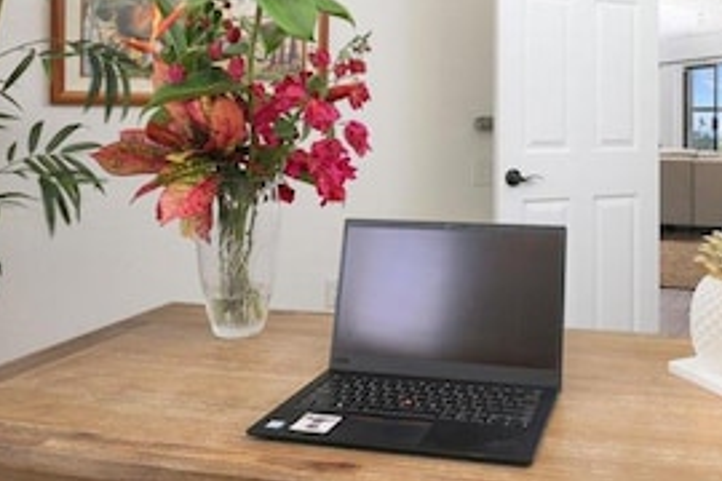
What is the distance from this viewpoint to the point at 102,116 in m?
2.85

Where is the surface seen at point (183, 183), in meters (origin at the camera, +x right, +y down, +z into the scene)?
(-0.26, -0.10, 1.25)

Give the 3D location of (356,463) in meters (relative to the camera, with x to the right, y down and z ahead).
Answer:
(0.00, 0.25, 0.95)

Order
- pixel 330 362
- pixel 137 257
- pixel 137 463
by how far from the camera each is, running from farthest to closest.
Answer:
1. pixel 137 257
2. pixel 330 362
3. pixel 137 463

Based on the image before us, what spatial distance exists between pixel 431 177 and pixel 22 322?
164cm

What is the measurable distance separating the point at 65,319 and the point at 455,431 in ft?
7.19

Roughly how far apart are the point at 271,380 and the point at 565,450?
18.9 inches

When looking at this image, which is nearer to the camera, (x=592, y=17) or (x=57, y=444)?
(x=57, y=444)

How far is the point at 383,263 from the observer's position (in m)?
1.22

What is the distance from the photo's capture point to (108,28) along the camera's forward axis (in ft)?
9.21

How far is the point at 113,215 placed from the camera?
291 cm

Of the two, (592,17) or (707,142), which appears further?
(707,142)

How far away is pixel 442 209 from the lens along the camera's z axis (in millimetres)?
3502

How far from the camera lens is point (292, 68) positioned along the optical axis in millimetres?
1295

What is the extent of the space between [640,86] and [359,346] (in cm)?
237

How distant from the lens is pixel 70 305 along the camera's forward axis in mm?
2893

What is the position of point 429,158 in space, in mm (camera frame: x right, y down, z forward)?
(320, -377, 3448)

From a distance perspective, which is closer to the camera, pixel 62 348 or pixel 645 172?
pixel 62 348

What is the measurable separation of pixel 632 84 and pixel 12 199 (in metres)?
2.32

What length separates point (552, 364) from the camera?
43.1 inches

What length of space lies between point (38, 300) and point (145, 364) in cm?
166

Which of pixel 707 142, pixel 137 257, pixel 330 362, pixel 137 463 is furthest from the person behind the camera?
pixel 707 142

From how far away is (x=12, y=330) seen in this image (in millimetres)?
2814
